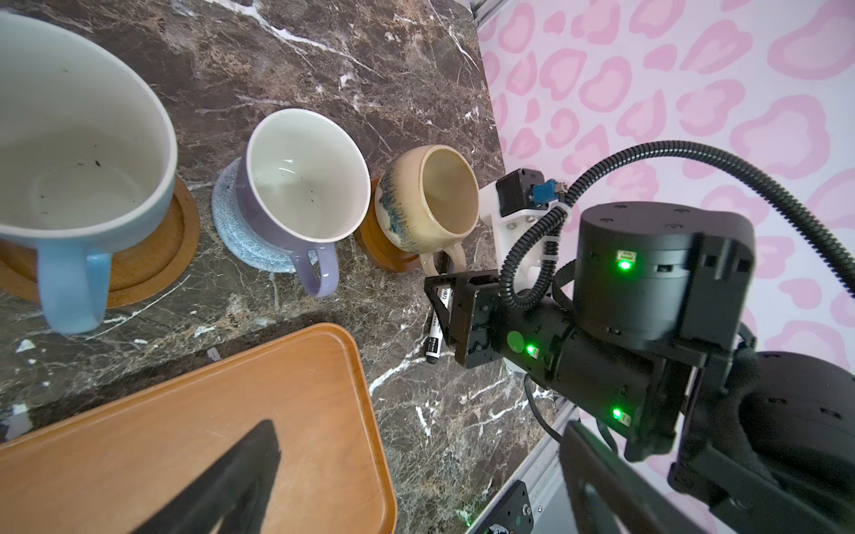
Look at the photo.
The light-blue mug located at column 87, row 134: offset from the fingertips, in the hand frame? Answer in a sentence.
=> Shift 19.8 centimetres to the left, 7.4 centimetres up and 13.1 centimetres forward.
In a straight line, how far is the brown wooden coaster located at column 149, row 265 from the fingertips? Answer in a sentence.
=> Distance is 22.6 centimetres.
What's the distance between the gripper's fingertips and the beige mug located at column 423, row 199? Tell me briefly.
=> Something like 19.8 centimetres.
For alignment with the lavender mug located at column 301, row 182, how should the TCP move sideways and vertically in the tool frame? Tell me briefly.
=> 10.9 centimetres to the left and 2.7 centimetres up, roughly.
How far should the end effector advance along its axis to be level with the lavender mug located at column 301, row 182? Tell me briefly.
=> Looks like 22.2 centimetres.
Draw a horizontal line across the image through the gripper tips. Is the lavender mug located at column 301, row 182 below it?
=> No.
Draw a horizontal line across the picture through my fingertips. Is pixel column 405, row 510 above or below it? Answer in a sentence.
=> Pixel column 405, row 510 appears below the fingertips in the picture.
